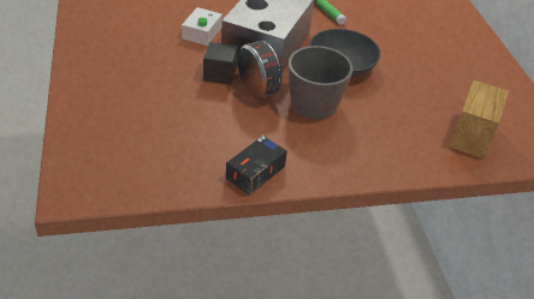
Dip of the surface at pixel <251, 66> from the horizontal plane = 89°
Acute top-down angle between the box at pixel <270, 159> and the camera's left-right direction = 50°
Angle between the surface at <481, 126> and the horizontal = 90°
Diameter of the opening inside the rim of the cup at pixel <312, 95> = 3.5 inches
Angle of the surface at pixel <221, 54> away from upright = 88°
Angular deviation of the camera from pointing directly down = 46°
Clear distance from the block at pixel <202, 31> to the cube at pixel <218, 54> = 2.0 inches
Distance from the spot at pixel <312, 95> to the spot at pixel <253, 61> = 4.1 inches
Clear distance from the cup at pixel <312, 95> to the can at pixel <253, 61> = 0.4 inches
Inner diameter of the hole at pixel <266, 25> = 1.1 inches
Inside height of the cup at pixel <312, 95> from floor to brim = 2.7 inches
